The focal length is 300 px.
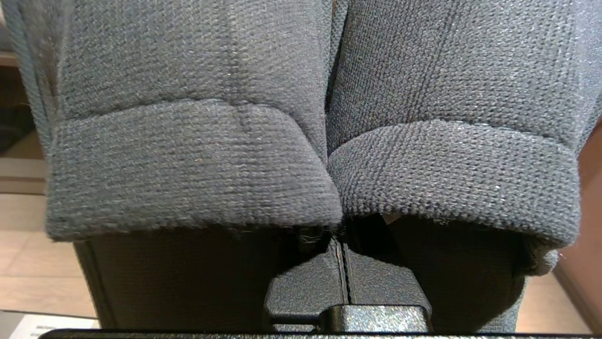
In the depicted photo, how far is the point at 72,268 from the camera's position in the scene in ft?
2.450

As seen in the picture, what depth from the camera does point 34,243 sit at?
0.778 m

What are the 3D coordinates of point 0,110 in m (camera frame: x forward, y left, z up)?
(0.979, 0.988, 0.189)

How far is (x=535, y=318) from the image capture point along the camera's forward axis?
2.562 ft

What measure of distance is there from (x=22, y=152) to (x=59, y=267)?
40.7 cm

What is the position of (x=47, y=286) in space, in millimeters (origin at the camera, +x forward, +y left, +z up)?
(708, 605, -278)

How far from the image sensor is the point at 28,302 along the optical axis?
679mm

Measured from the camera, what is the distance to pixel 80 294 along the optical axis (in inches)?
27.66

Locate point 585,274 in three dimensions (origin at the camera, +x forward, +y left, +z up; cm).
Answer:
(81.5, -76.6, -28.6)

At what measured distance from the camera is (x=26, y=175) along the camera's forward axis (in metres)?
0.838

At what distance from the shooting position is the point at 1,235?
785 mm

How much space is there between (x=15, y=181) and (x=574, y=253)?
62.30 inches

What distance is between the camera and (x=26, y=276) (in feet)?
2.357

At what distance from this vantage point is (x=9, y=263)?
73.6 centimetres
